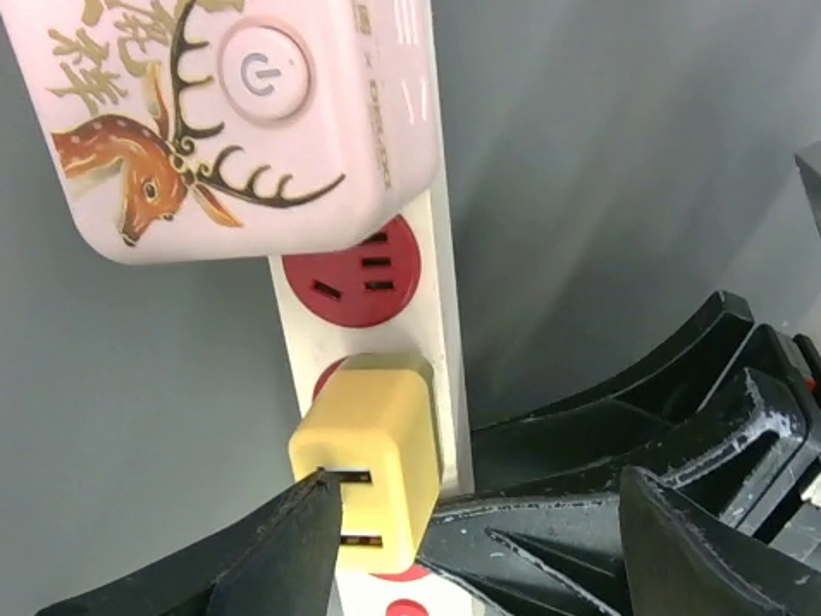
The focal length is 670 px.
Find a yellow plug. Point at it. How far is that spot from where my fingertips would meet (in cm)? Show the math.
Where the fingertips would meet: at (477, 485), depth ≈ 14.9 cm
Yellow plug: at (367, 431), depth ≈ 14.9 cm
Forward = object depth - fingertip depth = 14.9 - 14.9 = 0.0 cm
Right of the fingertips ≈ -2.4 cm
Down from the fingertips ≈ -1.2 cm
Straight-line distance = √(forward² + right² + down²) = √(0.0² + (-2.4)² + (-1.2)²) = 2.7 cm
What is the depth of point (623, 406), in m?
0.217
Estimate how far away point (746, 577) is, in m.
0.086
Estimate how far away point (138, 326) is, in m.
0.202
